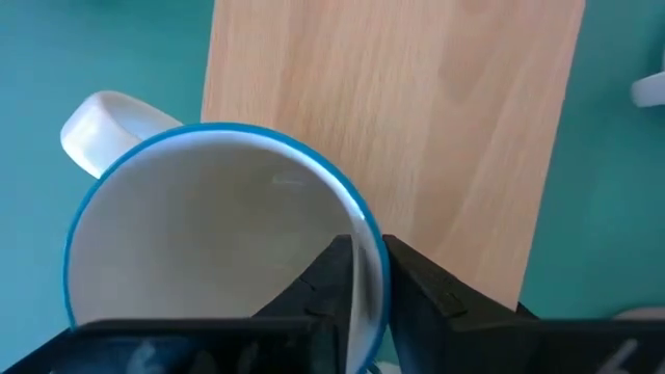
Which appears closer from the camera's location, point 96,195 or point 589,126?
point 96,195

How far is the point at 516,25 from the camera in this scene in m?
0.175

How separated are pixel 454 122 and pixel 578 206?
0.125 metres

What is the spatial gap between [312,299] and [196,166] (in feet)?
0.221

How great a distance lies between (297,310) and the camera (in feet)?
0.197

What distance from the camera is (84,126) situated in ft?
0.333

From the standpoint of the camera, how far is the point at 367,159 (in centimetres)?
19.0

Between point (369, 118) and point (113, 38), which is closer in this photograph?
point (369, 118)

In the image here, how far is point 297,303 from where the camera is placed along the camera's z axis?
0.205ft

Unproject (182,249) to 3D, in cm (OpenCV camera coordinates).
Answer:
(-5.6, 2.2, 12.2)

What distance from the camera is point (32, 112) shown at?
225 mm

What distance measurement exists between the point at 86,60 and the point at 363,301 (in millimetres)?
244

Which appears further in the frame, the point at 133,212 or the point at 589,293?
the point at 589,293

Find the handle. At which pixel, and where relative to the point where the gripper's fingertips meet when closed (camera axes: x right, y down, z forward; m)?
[99,124], offset (-0.082, -0.039, -0.008)

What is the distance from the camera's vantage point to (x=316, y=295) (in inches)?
2.58

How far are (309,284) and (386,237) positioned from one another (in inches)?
1.52

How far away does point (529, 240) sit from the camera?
0.194m

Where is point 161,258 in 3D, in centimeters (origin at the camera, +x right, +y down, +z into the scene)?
(-6.0, 2.3, 11.5)
